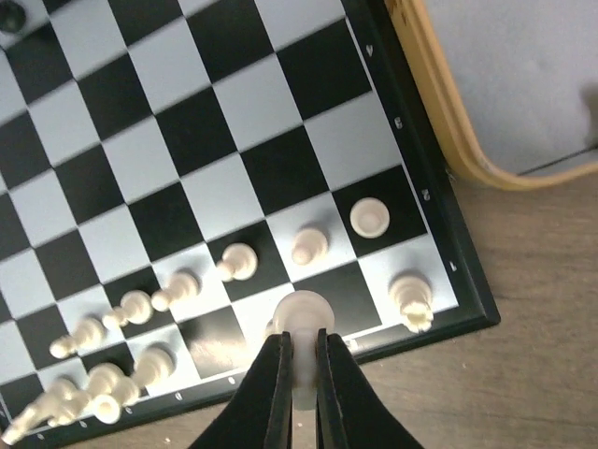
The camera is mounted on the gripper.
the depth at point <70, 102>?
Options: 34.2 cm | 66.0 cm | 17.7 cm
17.7 cm
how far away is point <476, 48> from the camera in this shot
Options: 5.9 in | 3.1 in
5.9 in
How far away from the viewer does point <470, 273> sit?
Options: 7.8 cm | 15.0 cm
15.0 cm
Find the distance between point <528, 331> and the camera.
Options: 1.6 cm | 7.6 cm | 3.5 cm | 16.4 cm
16.4 cm
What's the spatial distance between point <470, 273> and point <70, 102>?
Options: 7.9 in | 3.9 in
7.9 in
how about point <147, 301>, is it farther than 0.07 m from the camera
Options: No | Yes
Yes
